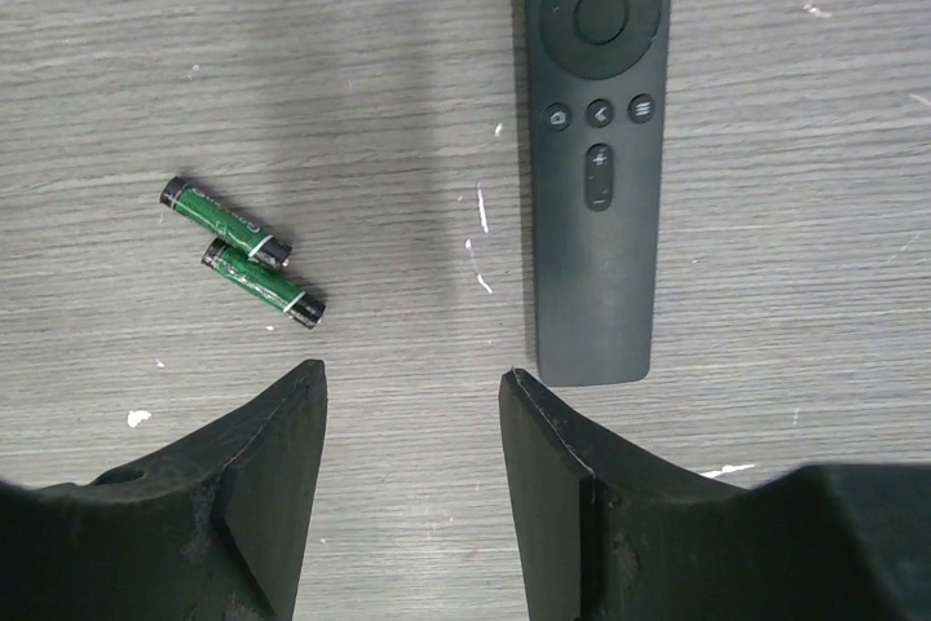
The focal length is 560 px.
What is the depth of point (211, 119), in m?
0.17
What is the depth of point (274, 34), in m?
0.16
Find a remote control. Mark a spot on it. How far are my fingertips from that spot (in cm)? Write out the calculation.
Where the fingertips would meet: pixel (411, 376), depth ≈ 14.9 cm
Remote control: pixel (596, 39), depth ≈ 15.2 cm
Forward = object depth − fingertip depth = 15.2 − 14.9 = 0.3 cm
Right of the fingertips ≈ 5.0 cm
Down from the fingertips ≈ -9.2 cm
Distance = √(forward² + right² + down²) = √(0.3² + 5.0² + (-9.2)²) = 10.5 cm
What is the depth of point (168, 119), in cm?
17.2
